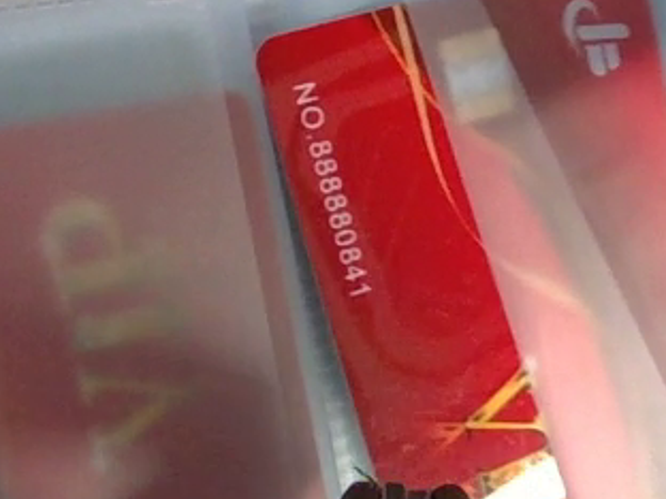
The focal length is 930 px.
(1) If I'm looking through this camera, how far away is point x=289, y=387 in centimeters? Tell me briefly.
Solution: Estimated at 11.3 cm.
(2) Can you tell how far point x=7, y=480 is from the camera in centimeters? Tell me briefly.
Solution: Around 10.2 cm.
(3) Compute the norm of the vector from point x=359, y=459 to point x=270, y=124. [centimeters] Tell me briefly.
Solution: approx 4.3 cm
